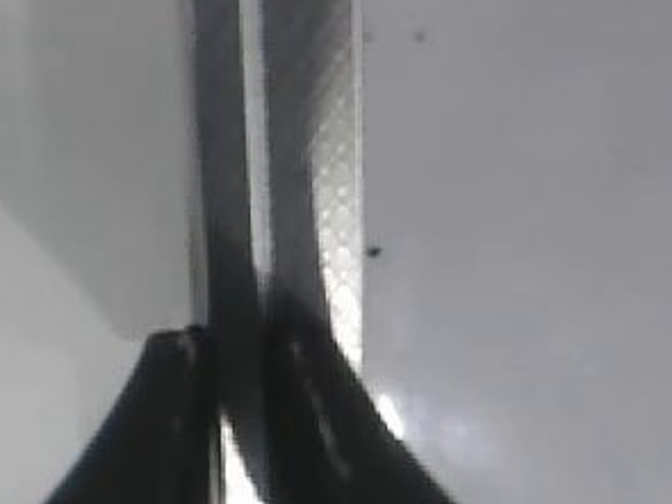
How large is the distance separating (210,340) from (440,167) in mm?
29

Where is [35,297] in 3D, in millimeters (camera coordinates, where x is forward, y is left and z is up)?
(120, 32, -5)

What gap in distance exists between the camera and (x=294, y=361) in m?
0.110

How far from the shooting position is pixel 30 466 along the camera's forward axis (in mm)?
131

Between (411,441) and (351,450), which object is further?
(411,441)

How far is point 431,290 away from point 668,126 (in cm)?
3.0

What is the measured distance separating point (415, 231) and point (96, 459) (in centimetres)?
4.1

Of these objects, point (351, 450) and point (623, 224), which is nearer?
point (351, 450)

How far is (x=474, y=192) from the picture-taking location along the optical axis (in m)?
0.116

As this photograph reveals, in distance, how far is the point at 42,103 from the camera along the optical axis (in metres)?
0.108

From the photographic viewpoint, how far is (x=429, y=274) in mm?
117

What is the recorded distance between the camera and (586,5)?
112 millimetres

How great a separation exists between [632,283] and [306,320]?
0.034 meters

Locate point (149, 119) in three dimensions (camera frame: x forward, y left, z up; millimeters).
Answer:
(108, 18, 13)

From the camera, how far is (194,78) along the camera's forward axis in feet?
0.340

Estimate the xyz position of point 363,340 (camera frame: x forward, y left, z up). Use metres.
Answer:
(0.121, -0.003, -0.009)

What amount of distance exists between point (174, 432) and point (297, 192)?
0.027 meters

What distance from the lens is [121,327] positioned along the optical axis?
0.406 ft

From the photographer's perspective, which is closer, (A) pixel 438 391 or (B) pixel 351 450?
(B) pixel 351 450

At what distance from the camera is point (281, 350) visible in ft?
0.372
